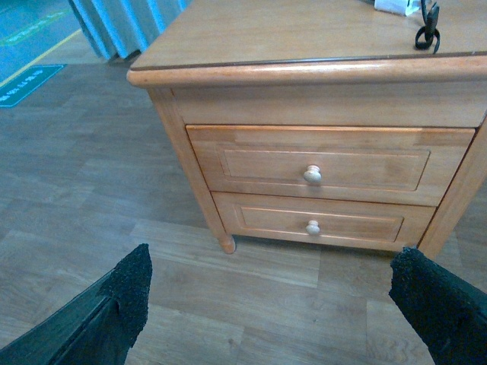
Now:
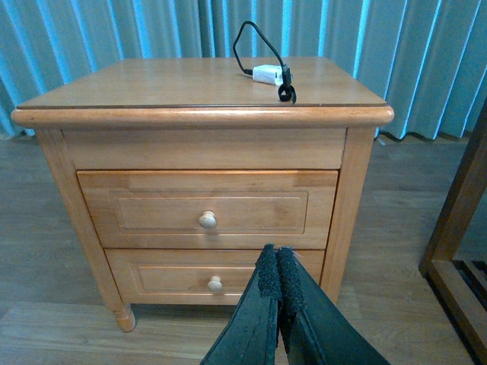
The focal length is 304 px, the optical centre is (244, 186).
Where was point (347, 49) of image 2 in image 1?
out of view
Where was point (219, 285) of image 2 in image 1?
[317, 229]
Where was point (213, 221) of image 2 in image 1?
[318, 177]
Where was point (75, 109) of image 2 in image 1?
[183, 67]
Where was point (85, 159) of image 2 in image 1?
[194, 115]
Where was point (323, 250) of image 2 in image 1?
[434, 207]
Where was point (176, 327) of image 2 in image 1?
[271, 253]
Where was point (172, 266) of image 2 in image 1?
[272, 209]
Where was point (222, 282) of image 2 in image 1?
[320, 226]
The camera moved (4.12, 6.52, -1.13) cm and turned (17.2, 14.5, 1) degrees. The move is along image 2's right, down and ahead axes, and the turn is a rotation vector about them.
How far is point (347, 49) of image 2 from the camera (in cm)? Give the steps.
Match in image 1: out of view, so can't triangulate
Estimated depth: about 133.7 cm
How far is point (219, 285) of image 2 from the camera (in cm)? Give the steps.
Match in image 1: (317, 229)
Lens distortion: small
Without the rotation = (317, 229) rotated by (-17.2, -14.5, -1) degrees = (243, 326)
Parallax in y = 326 - 285 = 41 px
Pixels from centre = 326 - 186 = 140 px
Depth = (focal length * move down - pixels from centre * move ahead) / parallax = (304 * 6.52 - 140 * (-1.13)) / 41 = (1982.08 - (-158.2)) / 41 = 2140.28 / 41 = 52.2 cm
